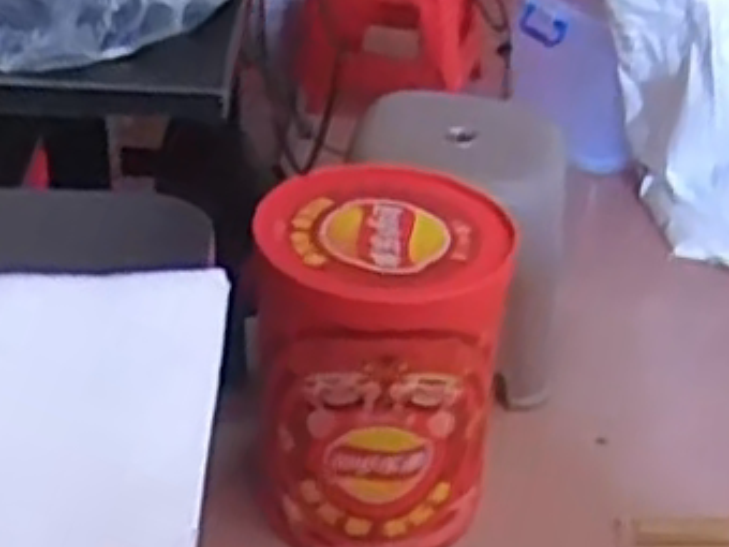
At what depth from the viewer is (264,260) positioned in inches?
50.87

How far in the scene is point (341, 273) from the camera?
1.268 m

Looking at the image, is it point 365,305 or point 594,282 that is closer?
point 365,305

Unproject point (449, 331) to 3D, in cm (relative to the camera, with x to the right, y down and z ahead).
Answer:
(8.4, 5.7, 127.2)

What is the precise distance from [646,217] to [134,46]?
1.645 meters

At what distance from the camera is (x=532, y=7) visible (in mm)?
2413

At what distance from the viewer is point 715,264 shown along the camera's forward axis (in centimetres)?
202.6

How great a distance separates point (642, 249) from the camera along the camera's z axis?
2037mm

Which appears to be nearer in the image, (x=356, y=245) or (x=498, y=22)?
(x=356, y=245)

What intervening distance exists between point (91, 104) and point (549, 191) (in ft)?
4.230

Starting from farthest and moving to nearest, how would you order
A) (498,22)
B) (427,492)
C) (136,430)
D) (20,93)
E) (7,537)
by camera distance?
(498,22), (427,492), (20,93), (136,430), (7,537)

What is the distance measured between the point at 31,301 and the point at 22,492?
84mm

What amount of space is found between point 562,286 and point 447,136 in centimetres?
29.9

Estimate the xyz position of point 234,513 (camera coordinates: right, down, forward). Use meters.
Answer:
(-0.142, 0.267, 1.458)

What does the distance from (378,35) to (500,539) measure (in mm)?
1494

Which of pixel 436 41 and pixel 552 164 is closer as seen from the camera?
pixel 552 164

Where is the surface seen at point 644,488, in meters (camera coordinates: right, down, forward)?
(0.381, 0.292, 1.730)

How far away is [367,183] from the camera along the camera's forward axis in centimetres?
142.2

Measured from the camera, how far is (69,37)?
0.641 m

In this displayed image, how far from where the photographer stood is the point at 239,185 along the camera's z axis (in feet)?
5.044

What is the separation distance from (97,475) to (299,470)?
996 mm

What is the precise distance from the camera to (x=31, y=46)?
0.637 metres

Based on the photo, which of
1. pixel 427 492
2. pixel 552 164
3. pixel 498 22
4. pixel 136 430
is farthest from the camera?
pixel 498 22
